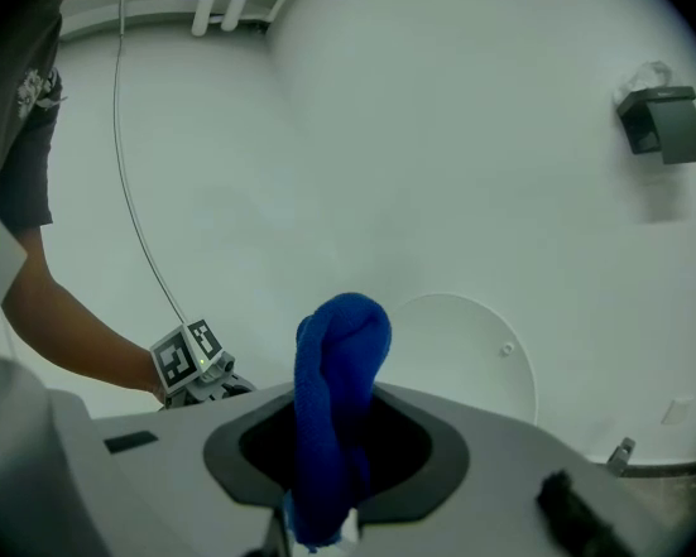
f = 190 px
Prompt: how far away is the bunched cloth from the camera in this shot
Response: Approximately 8 cm

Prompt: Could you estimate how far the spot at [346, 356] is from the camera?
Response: Approximately 8 cm

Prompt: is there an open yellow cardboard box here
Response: No

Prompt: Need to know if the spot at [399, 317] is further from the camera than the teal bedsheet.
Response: This image doesn't seem to have a teal bedsheet in it.

